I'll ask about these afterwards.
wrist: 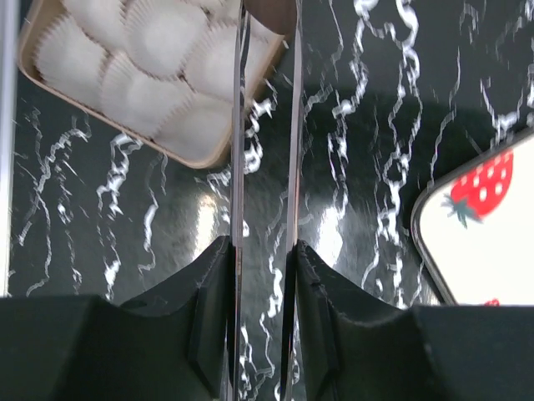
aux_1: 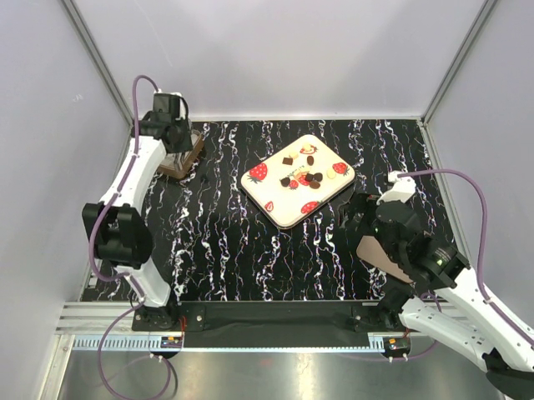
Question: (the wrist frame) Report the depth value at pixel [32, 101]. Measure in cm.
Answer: 32.4 cm

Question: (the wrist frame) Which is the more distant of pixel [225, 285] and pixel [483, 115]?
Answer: pixel [483, 115]

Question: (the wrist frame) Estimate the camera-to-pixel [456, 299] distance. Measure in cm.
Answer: 34.1 cm

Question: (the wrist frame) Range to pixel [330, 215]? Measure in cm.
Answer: 33.8 cm

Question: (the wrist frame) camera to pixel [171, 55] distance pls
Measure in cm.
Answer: 29.0 cm

